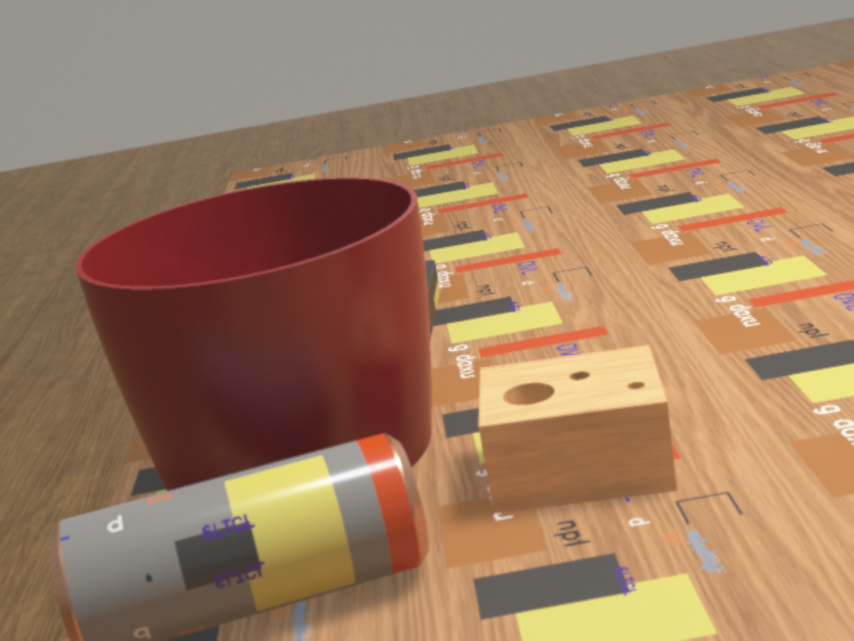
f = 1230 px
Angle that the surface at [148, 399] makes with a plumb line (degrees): 7
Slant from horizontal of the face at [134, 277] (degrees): 86
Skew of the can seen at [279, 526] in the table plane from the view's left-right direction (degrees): 15
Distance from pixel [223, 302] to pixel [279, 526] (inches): 3.8
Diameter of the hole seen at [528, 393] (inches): 0.9
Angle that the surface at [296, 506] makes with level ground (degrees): 45
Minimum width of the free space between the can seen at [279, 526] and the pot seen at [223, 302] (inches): 1.0
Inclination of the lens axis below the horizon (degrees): 20
